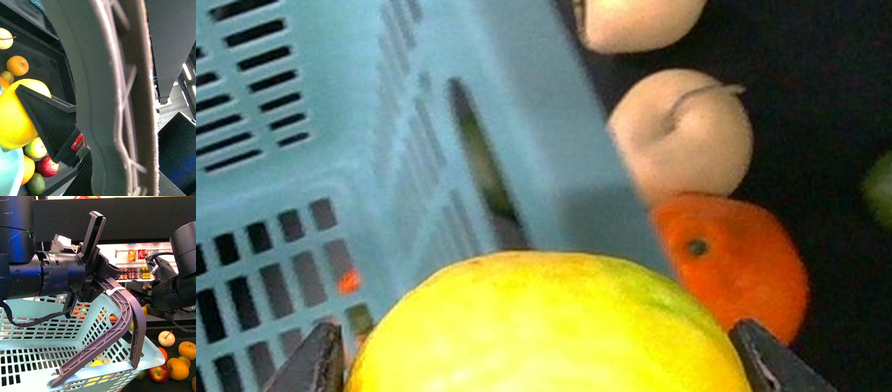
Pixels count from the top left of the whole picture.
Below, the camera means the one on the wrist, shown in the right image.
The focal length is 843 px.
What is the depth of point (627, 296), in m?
0.086
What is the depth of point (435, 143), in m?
0.223
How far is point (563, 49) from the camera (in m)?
0.160
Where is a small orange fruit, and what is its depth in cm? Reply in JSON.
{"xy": [730, 264], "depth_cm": 40.5}
